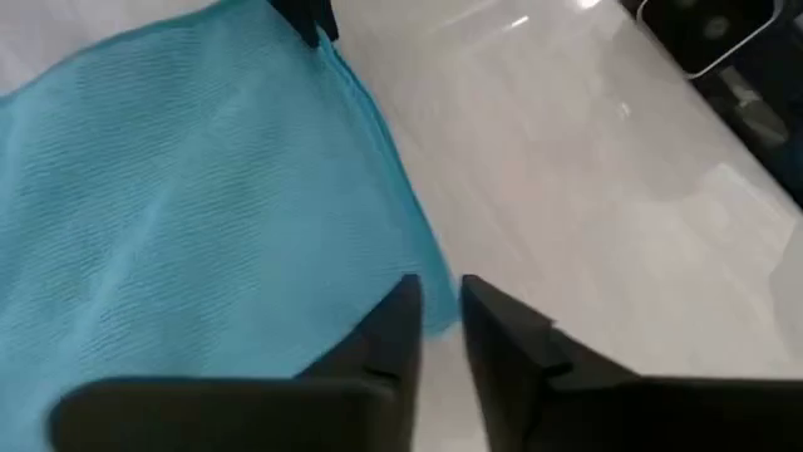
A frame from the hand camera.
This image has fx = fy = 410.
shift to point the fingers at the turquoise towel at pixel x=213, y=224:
8.1 cm to the left and 0.6 cm up.
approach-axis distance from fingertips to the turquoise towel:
4.4 cm.
